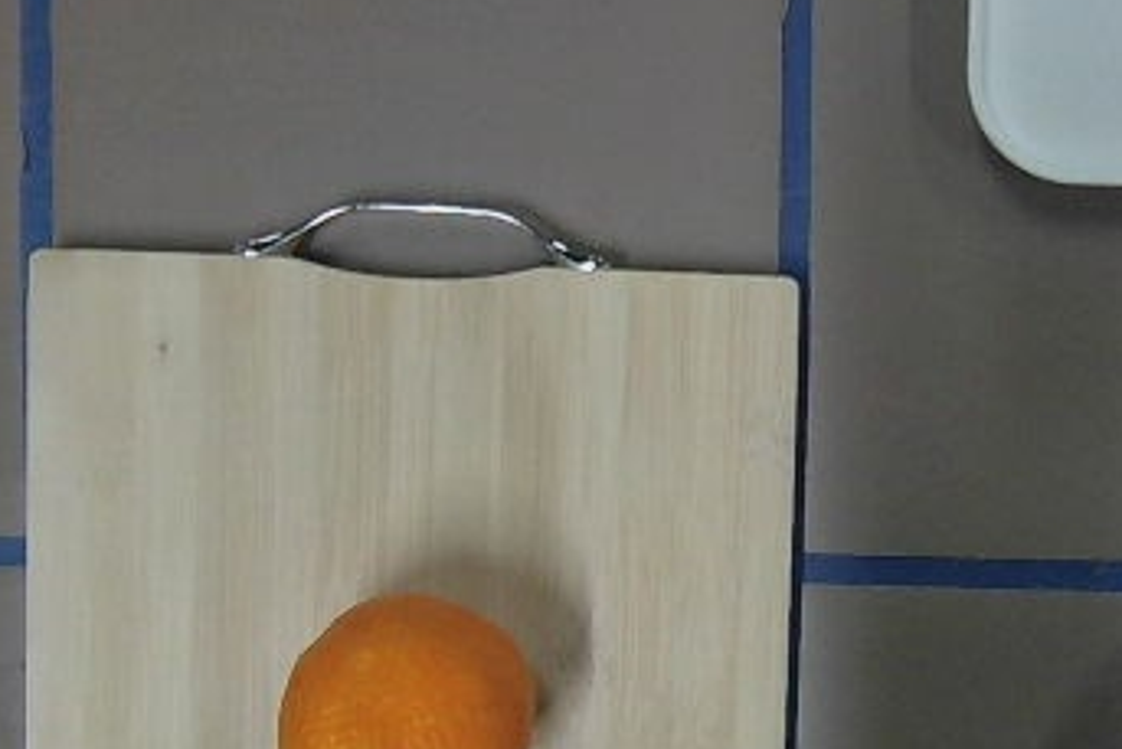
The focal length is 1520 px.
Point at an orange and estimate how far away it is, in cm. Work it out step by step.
Pixel: (407, 704)
Edge pixels: (279, 726), (531, 726)
Apparent span = 531 - 279 = 252 px
Actual span ≈ 6.9 cm
Distance from the camera = focal length * actual span / apparent span = 1520 * 6.9 / 252 = 41.6 cm
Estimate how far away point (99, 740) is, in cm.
48.7
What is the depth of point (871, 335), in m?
0.488
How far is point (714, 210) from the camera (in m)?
0.485
